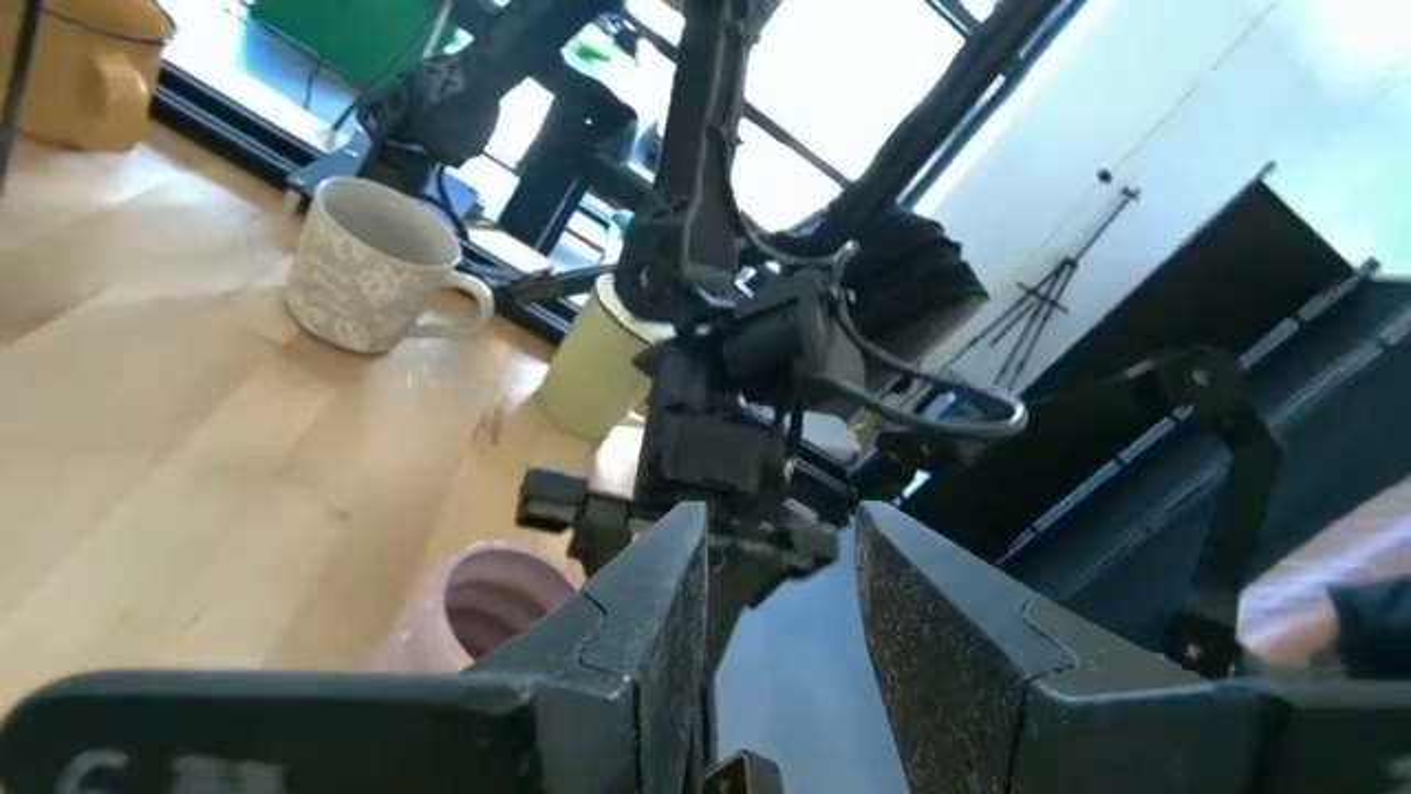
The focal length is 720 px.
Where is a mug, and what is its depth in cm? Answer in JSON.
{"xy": [389, 274], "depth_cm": 49.4}
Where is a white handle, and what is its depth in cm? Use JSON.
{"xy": [468, 285], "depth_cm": 54.7}
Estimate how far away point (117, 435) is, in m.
0.380
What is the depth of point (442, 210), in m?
0.691
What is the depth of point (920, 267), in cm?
152.3
